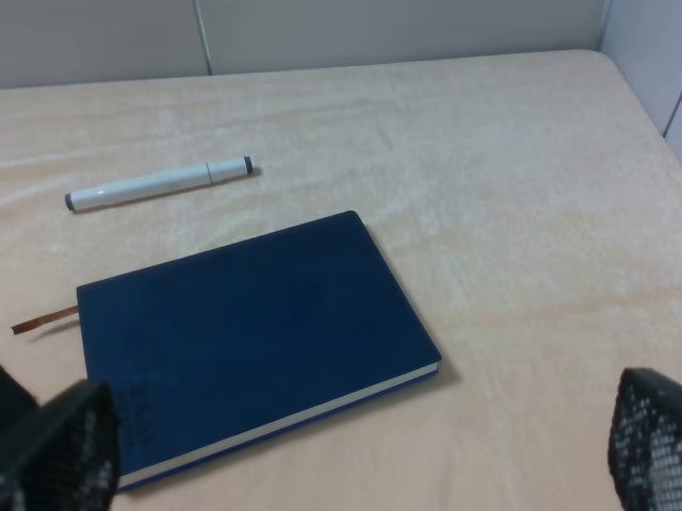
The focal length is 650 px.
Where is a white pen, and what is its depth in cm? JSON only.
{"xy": [203, 175], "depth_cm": 53.1}
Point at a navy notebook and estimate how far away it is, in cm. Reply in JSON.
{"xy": [226, 346], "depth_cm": 41.4}
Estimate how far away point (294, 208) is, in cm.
52.1
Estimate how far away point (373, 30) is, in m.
0.629
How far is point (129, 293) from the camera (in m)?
0.446
